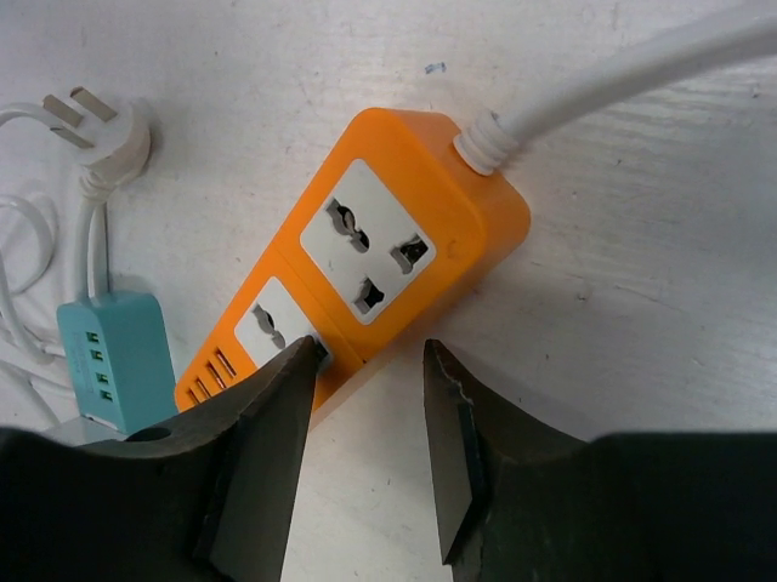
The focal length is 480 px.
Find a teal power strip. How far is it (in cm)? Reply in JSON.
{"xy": [114, 338], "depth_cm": 23.1}
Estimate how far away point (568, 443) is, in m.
0.075
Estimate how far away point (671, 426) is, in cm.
12.5
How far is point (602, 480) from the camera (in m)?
0.040
